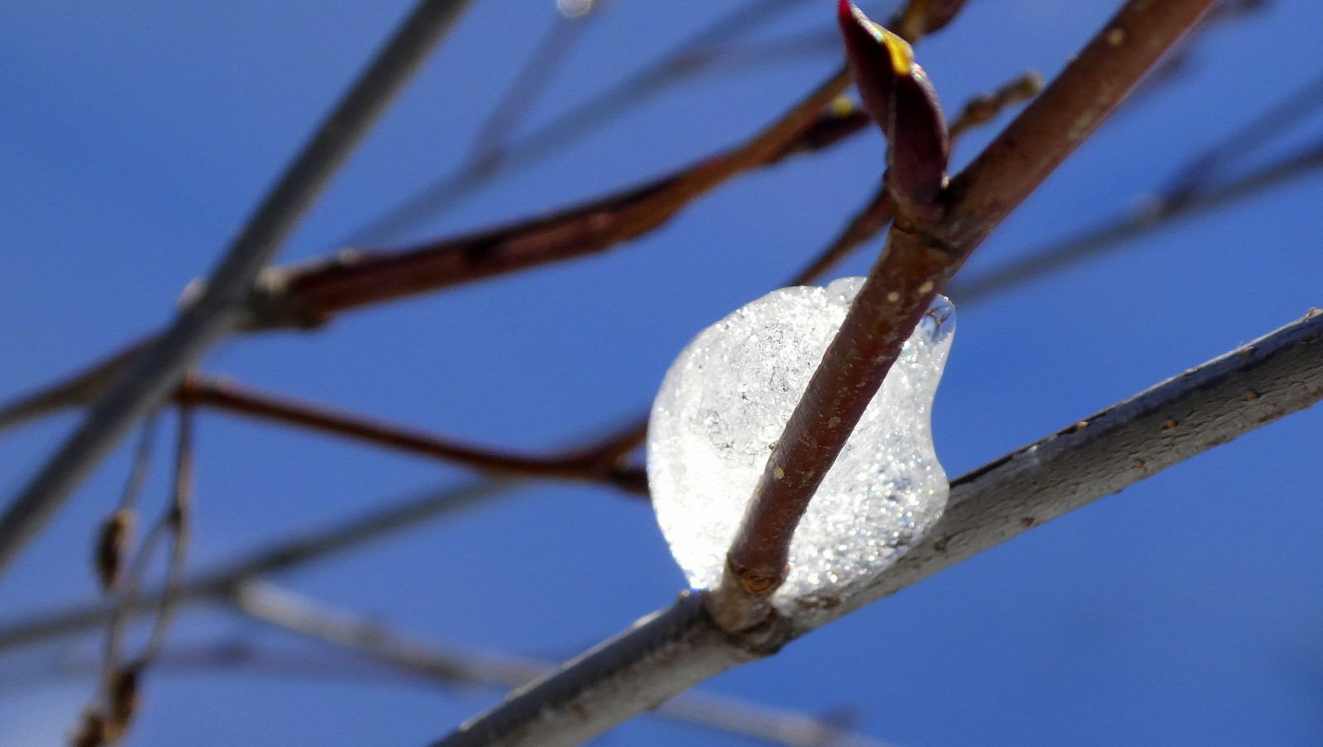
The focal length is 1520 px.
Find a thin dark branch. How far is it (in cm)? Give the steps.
Pixel: (410, 436)
Endpoints: (180, 389), (645, 484)
Span in the image = sqrt((645 - 180)**2 + (484 - 389)**2) = 475 px
Real span ~ 4.4 cm
Depth = focal length * real span / span in the image = 1520 * 4.4 / 475 = 14.1 cm
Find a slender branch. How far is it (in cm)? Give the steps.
Pixel: (542, 235)
Endpoints: (281, 321), (860, 123)
Span in the image = sqrt((860 - 281)**2 + (321 - 123)**2) = 612 px
Real span ~ 5.3 cm
Depth = focal length * real span / span in the image = 1520 * 5.3 / 612 = 13.2 cm
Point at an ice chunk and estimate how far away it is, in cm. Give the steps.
Pixel: (757, 410)
Endpoints: (648, 442), (932, 444)
Span in the image = sqrt((932 - 648)**2 + (444 - 442)**2) = 284 px
Real span ~ 2.0 cm
Depth = focal length * real span / span in the image = 1520 * 2.0 / 284 = 10.7 cm
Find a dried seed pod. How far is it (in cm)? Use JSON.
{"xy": [112, 548], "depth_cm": 13.0}
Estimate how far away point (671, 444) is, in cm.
11.7
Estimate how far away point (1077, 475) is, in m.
0.093
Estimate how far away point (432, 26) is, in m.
0.120
